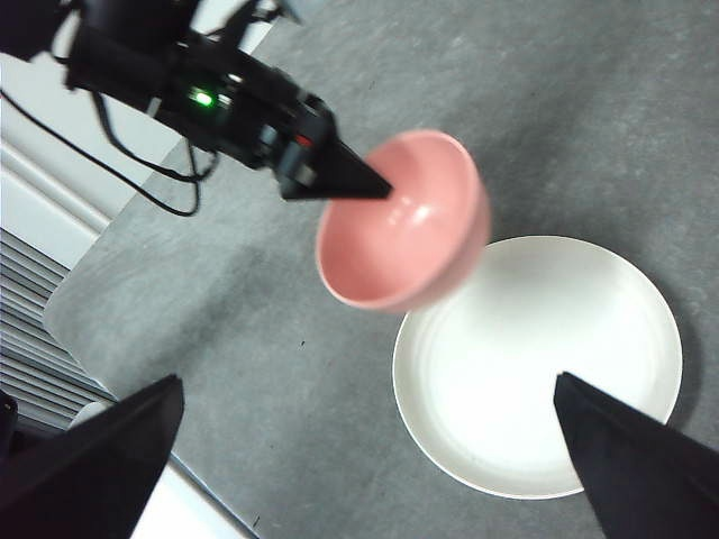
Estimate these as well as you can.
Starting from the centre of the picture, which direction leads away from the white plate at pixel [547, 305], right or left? left
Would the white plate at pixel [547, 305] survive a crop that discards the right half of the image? no
